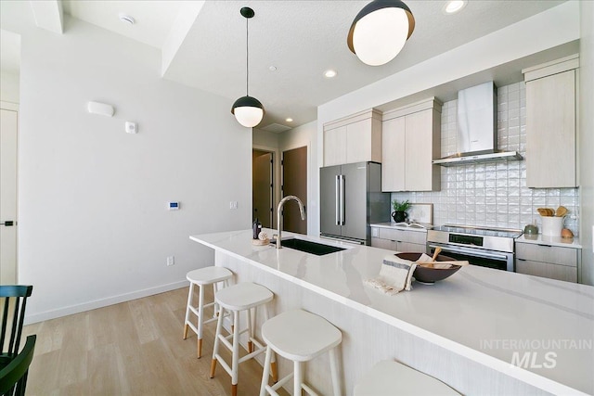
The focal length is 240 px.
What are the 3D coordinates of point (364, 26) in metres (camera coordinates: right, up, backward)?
(0.33, 0.85, -1.20)

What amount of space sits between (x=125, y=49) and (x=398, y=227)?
4.00 metres

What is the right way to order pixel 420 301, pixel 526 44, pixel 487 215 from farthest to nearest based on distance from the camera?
pixel 487 215, pixel 526 44, pixel 420 301

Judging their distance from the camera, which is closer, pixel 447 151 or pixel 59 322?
pixel 59 322

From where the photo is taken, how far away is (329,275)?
3.95 ft

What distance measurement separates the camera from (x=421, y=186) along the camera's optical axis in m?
3.09

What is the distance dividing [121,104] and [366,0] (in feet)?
9.41

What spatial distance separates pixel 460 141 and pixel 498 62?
2.73 ft

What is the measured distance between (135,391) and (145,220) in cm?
198

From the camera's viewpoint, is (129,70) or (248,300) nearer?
(248,300)

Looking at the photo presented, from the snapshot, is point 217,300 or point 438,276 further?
point 217,300

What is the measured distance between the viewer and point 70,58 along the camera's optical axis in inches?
102

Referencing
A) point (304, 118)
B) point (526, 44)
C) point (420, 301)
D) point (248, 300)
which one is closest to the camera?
point (420, 301)

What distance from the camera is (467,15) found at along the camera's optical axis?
202 cm

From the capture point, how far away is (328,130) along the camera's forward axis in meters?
3.96

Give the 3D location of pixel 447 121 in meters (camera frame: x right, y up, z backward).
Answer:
(1.96, 0.99, -3.13)

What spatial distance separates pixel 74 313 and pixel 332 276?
3051 mm

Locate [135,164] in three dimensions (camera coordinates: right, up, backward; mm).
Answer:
(-2002, 415, -3004)

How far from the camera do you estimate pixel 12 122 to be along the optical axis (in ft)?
9.83

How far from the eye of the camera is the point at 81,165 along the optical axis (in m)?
2.66

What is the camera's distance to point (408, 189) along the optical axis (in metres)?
3.23

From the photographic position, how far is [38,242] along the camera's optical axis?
8.00 feet

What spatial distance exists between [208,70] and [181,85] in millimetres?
657
